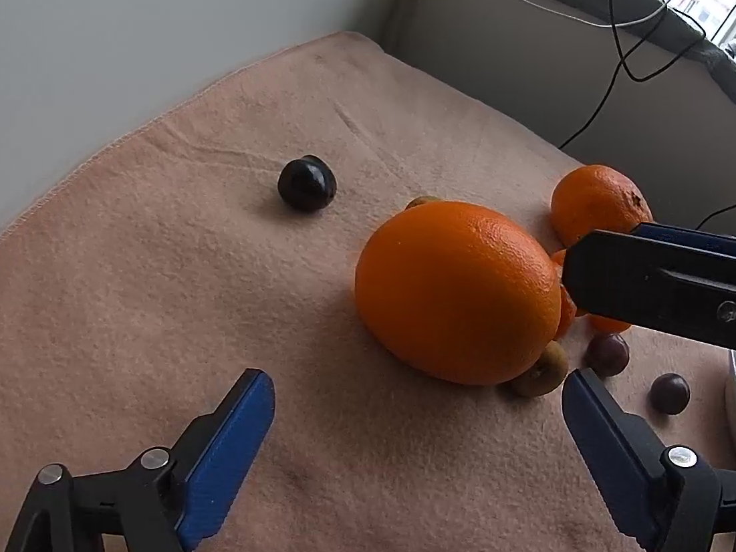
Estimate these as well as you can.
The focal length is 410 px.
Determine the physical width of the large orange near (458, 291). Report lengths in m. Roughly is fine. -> roughly 0.07 m
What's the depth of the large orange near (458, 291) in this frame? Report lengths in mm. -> roughly 124 mm
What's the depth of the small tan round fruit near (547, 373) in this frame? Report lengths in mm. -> roughly 160 mm
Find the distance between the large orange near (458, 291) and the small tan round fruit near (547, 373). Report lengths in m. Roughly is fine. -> roughly 0.07 m
